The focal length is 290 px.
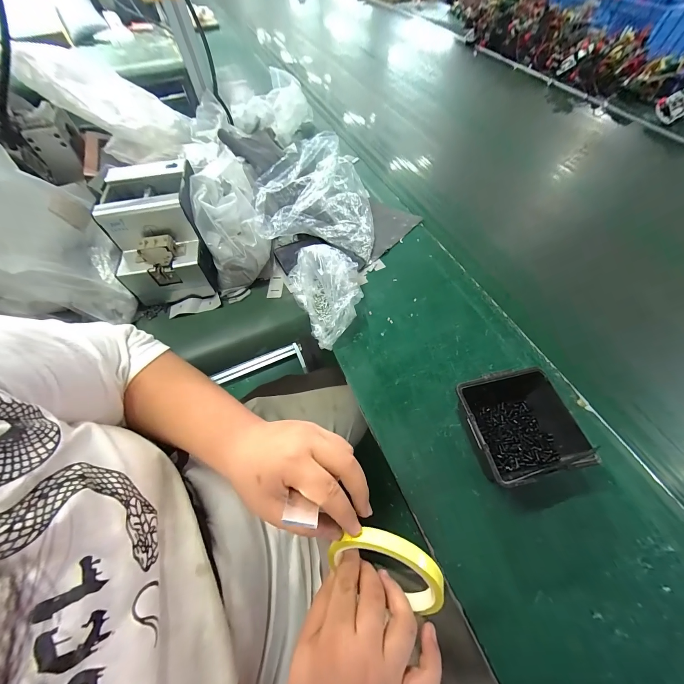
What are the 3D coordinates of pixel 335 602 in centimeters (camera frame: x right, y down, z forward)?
(-0.5, 21.0, 23.4)

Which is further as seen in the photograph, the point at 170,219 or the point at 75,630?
the point at 170,219

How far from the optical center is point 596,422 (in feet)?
1.283

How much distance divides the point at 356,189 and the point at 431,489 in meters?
0.582

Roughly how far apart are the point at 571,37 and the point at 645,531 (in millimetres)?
1583

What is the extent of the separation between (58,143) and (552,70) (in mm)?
1482

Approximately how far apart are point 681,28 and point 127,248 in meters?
2.018

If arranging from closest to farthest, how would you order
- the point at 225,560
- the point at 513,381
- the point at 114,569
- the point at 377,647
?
the point at 114,569 → the point at 377,647 → the point at 225,560 → the point at 513,381

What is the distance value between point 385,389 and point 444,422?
90 millimetres

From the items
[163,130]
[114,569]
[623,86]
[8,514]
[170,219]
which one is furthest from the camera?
[623,86]

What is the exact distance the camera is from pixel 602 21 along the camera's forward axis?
42.84 inches

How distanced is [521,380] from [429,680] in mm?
328

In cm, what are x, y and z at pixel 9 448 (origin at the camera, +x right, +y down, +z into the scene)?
(-20.0, 6.4, 17.5)

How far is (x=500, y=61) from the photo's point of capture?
111.3cm

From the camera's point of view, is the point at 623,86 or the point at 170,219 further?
the point at 623,86

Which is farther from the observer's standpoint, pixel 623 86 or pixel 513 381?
pixel 623 86

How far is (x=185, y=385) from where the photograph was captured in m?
0.325

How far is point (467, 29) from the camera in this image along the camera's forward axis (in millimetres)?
1225

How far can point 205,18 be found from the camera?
1.592 meters

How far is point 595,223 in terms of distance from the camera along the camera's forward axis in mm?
1058

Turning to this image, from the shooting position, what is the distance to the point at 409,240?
58.7 cm

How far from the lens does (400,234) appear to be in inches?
23.33

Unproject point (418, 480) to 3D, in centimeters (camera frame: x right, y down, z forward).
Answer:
(9.5, 17.1, 35.7)
